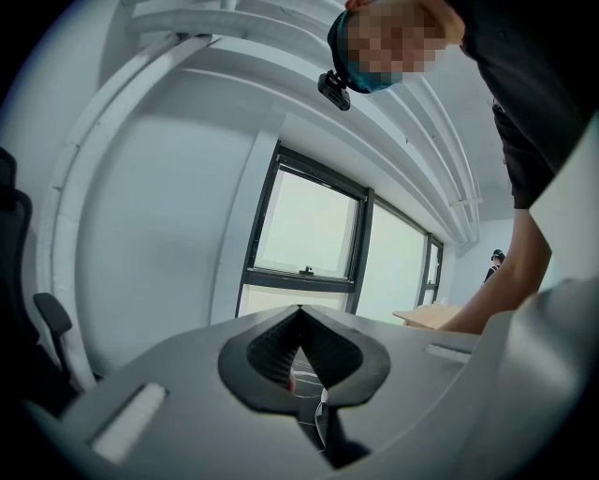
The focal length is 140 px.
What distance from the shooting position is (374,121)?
0.730 metres

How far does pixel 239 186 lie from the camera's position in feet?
1.693

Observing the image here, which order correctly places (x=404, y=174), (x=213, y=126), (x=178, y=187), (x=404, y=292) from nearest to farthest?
(x=178, y=187) < (x=213, y=126) < (x=404, y=174) < (x=404, y=292)

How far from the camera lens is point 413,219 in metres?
1.627

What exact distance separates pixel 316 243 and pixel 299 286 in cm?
35.0

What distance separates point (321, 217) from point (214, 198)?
2.584 feet

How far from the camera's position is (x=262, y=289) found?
880mm

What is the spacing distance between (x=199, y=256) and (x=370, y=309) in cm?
155.9

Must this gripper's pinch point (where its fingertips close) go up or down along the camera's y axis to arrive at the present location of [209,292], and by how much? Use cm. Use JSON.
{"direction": "down", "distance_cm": 16.1}

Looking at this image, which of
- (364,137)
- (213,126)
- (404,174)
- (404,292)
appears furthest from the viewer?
(404,292)

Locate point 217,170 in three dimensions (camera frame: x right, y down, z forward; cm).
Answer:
(-32.4, -26.7, 49.0)

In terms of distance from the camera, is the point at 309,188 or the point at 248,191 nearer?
the point at 248,191

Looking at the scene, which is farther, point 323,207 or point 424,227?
point 424,227

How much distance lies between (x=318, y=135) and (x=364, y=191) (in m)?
0.699

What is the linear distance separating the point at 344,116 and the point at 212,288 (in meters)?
1.240

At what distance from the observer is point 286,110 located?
23.76 inches

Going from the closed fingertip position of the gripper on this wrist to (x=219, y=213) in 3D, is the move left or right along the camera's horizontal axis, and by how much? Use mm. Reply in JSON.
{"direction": "left", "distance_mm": 310}

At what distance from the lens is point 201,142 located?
1.499 feet

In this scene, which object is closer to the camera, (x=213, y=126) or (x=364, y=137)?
(x=213, y=126)

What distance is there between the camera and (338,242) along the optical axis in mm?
1162

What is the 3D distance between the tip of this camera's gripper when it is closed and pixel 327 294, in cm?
108.6

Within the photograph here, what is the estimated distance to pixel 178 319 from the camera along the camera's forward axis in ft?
1.323

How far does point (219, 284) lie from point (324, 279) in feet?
2.462

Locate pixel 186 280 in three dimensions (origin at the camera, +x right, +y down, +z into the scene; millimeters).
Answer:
(-418, 165, 434)

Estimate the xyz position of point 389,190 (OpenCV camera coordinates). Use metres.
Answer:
(0.850, -0.428, 1.147)

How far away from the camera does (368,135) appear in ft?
2.849

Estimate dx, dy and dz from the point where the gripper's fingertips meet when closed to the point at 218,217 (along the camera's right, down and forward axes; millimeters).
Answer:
(-312, -128, 382)
